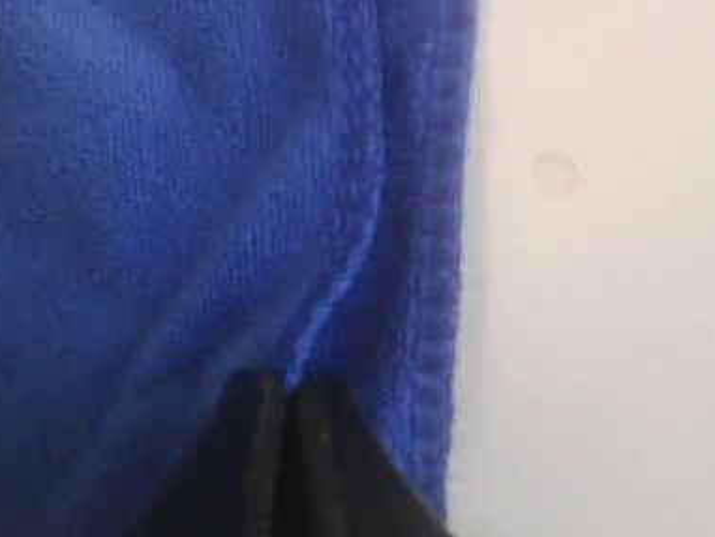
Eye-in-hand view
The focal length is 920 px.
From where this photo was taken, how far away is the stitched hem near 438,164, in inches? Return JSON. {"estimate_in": 4.9}
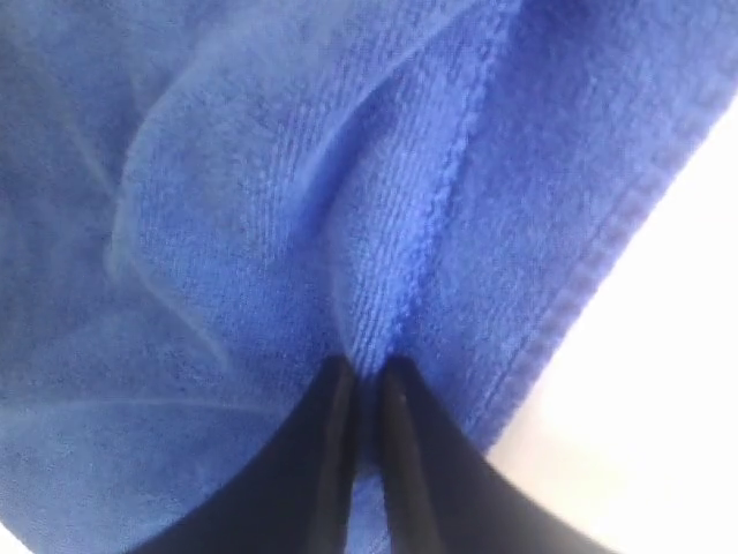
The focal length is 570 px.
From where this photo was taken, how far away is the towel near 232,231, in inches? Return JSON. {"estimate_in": 4.8}
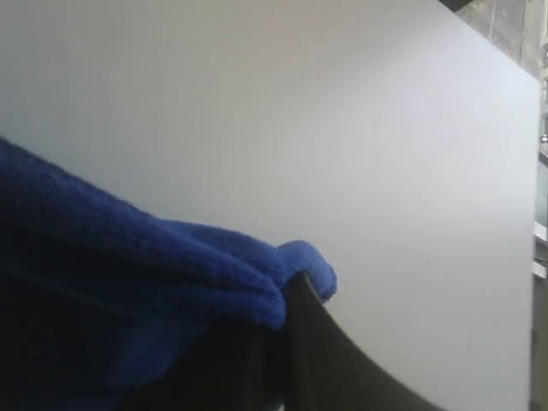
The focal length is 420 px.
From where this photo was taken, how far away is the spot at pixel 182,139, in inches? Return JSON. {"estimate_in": 9.2}
